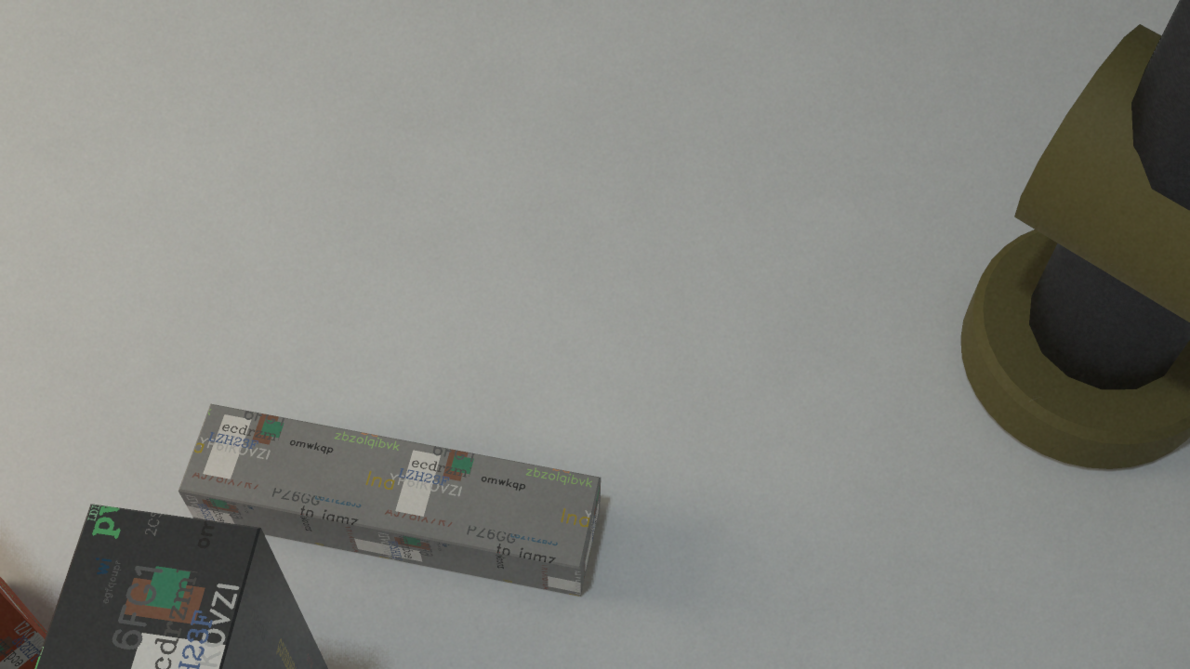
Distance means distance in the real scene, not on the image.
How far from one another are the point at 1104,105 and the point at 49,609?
19.82 inches

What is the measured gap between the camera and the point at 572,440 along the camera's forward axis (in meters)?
0.727

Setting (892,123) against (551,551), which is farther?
(892,123)

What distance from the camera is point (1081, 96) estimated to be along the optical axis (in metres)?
0.595

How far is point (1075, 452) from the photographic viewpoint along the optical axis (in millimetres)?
708

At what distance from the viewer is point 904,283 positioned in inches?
30.44

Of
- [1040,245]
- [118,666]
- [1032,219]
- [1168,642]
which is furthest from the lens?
[1040,245]

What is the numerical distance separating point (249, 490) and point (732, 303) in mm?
257

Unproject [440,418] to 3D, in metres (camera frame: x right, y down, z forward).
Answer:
(-0.075, 0.041, 0.733)

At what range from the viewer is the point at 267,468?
68.0 centimetres

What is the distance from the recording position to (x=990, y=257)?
2.563 ft

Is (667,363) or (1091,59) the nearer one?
(667,363)

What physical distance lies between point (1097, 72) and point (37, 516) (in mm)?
508

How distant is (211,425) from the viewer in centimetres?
69.0

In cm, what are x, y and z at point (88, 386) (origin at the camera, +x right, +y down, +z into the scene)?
(-24.8, 2.6, 74.0)

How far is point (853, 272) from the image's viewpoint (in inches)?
30.56

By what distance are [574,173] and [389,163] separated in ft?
0.326
